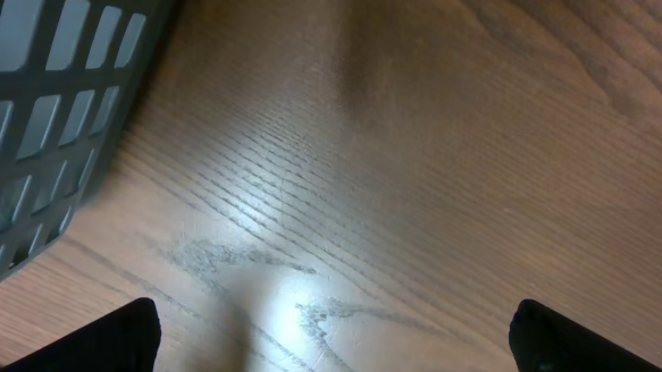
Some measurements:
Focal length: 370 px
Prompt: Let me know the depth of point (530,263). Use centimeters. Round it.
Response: 25 cm

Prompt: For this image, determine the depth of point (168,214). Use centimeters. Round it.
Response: 25 cm

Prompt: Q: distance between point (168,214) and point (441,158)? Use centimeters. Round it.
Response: 18 cm

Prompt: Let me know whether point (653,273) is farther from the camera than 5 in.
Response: yes

